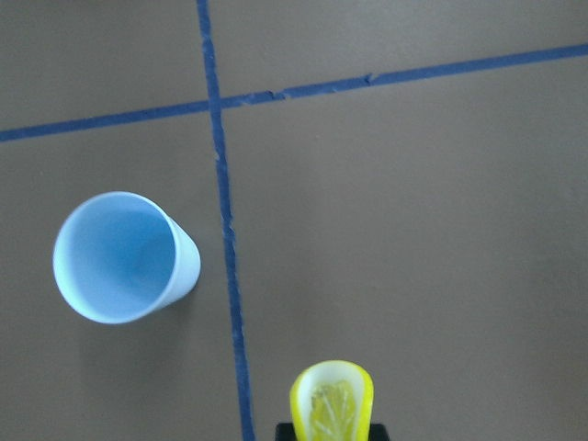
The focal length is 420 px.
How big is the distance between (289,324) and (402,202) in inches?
5.03

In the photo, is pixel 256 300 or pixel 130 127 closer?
pixel 256 300

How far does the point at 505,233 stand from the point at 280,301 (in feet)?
0.584

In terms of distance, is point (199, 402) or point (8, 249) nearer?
point (199, 402)

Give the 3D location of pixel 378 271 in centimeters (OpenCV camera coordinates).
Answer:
(6.3, 4.0, 32.2)

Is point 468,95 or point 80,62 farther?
point 80,62

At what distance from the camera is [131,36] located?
36.9cm

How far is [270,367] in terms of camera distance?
0.314 m

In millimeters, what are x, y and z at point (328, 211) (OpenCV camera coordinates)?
(26, -6, 332)

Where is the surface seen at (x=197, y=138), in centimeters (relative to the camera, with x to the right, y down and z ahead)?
(-8.0, -6.6, 34.9)

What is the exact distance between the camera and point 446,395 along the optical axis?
304mm

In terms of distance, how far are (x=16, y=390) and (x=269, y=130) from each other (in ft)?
0.918

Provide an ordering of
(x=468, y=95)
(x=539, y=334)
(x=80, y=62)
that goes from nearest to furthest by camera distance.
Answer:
1. (x=539, y=334)
2. (x=468, y=95)
3. (x=80, y=62)

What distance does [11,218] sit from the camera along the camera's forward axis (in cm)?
34.7

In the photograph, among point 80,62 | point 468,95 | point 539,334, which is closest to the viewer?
point 539,334

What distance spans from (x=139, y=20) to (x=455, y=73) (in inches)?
10.77

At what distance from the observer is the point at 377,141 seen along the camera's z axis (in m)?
0.340

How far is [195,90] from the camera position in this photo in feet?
1.170

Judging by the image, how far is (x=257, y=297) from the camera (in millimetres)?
324

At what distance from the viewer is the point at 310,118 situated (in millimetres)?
347

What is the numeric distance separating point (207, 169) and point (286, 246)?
3.56 inches

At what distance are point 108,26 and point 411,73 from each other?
26.4 centimetres

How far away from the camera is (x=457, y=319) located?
31.2cm
